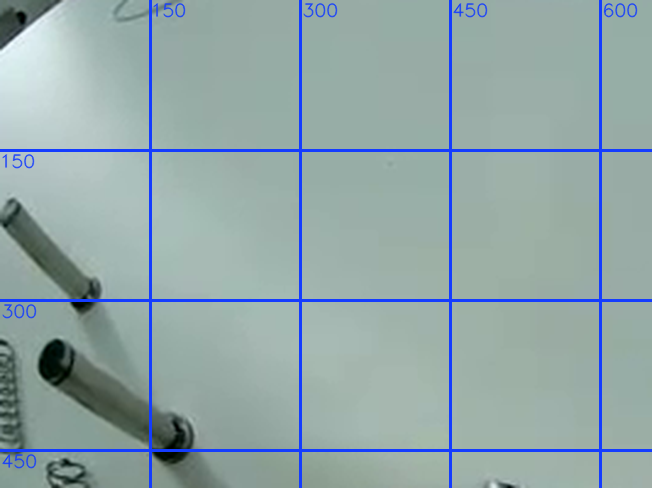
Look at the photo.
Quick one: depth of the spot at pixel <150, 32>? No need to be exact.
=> 40 cm
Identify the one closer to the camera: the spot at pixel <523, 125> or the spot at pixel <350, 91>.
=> The spot at pixel <523, 125>
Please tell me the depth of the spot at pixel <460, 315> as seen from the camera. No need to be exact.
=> 15 cm
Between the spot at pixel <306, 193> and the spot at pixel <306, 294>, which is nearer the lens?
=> The spot at pixel <306, 294>
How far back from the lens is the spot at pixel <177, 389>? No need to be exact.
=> 17 cm
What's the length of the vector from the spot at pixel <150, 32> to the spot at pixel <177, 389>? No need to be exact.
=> 33 cm
